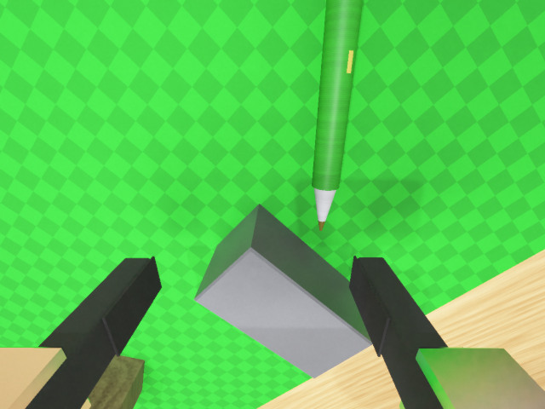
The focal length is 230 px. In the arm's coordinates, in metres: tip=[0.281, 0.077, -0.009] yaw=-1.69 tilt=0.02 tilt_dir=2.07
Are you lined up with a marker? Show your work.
Marker: at (334, 99)
Spot straight below the gripper: (260, 232)
Offset right in the image ≈ 0.037 m
Offset up in the image ≈ 0.079 m
Image right, in the arm's axes = (cos(yaw), sin(yaw)) = (cos(-1.69), sin(-1.69)) = (-0.119, -0.993)
Image up, in the arm's axes = (-sin(yaw), cos(yaw)) = (0.993, -0.119)
Move = offset right · image right + offset up · image up = 0.037 · (-0.119, -0.993) + 0.079 · (0.993, -0.119) = (0.074, -0.046) m
Target = tip + move = (0.281, 0.077) + (0.074, -0.046) = (0.355, 0.031) m
Length of the move = √(0.074² + (-0.046)²) = 0.087 m
Lined up (within 0.02 m)? 0.087 ≥ 0.02, so no
